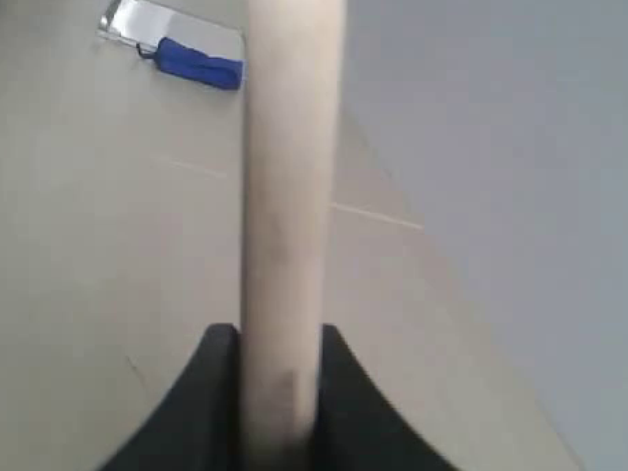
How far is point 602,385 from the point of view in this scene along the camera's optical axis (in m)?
0.555

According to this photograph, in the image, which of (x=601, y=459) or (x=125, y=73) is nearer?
(x=601, y=459)

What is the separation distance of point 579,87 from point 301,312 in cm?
63.2

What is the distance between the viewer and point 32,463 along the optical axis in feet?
1.224

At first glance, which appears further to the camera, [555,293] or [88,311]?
[555,293]

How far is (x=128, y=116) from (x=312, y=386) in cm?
79.7

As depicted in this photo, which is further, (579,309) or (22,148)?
(22,148)

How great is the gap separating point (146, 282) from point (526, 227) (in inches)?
14.53

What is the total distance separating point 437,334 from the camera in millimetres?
659

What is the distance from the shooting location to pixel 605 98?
1.996 feet

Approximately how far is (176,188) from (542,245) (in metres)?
0.367

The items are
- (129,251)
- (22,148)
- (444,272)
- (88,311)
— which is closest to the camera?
(88,311)

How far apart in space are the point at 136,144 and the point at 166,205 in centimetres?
13.7

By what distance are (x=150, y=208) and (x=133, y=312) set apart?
6.71 inches

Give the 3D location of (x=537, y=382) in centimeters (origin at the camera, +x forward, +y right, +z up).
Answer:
(62.3, 19.5, -12.7)

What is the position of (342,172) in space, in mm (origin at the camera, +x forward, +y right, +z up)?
(935, 40, 87)

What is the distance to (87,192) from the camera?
639mm

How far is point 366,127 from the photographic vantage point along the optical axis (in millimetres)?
1111

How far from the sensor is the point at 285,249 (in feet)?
0.255

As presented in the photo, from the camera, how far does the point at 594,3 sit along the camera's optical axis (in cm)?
64.7

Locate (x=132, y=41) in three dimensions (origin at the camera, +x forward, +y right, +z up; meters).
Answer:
(1.113, -0.307, 0.328)

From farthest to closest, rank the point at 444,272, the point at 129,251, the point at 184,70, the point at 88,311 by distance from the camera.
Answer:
the point at 184,70, the point at 444,272, the point at 129,251, the point at 88,311

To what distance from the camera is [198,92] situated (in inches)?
40.00
